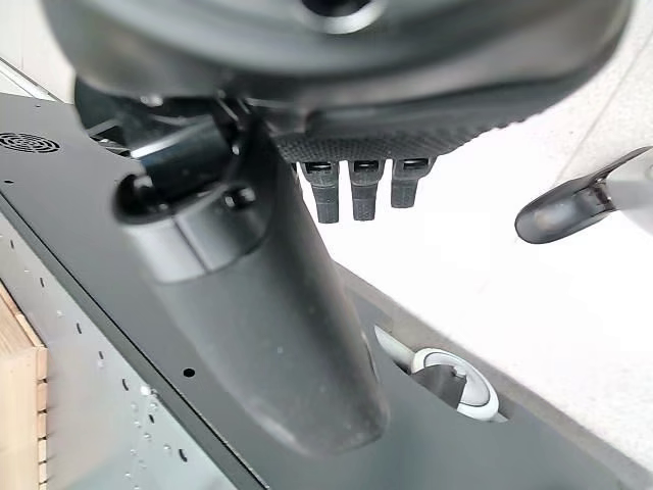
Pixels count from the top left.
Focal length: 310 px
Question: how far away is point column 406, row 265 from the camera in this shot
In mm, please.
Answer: 535

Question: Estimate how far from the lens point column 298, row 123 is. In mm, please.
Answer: 62

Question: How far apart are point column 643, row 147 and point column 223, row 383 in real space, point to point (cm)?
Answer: 52.4

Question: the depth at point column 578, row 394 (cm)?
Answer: 43.9

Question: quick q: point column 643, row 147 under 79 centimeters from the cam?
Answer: yes

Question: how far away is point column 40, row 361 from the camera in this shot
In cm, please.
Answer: 36.6

